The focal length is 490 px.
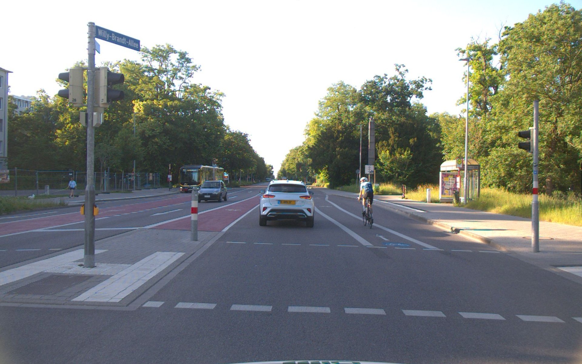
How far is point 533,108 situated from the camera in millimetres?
43354

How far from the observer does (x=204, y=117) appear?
77.5m

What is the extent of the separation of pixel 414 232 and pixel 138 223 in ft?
29.9

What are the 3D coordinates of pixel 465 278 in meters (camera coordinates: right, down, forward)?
(2.77, 1.55, 8.00)

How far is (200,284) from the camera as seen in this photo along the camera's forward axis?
23.6ft

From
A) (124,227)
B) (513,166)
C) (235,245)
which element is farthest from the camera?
(513,166)

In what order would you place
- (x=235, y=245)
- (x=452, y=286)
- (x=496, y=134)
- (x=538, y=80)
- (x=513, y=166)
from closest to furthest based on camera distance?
(x=452, y=286), (x=235, y=245), (x=538, y=80), (x=496, y=134), (x=513, y=166)

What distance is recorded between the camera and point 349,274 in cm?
812

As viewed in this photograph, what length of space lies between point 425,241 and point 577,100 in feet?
118

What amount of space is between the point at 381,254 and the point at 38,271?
21.0ft

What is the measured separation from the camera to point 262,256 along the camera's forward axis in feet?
32.2

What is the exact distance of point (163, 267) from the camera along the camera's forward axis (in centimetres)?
844

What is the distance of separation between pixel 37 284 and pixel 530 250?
10.5m

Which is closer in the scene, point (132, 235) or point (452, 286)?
point (452, 286)

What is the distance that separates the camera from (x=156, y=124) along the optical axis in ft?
234

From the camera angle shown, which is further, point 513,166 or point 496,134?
point 513,166

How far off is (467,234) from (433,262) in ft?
21.0

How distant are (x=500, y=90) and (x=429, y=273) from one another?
4163 cm

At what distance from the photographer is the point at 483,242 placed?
13.3 metres

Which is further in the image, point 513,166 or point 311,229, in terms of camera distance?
point 513,166

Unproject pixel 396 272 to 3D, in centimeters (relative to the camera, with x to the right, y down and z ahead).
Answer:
(172, 153, 838)

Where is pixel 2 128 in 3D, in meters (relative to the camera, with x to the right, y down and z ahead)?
(-46.09, -7.59, 76.91)

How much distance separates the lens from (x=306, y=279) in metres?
7.66
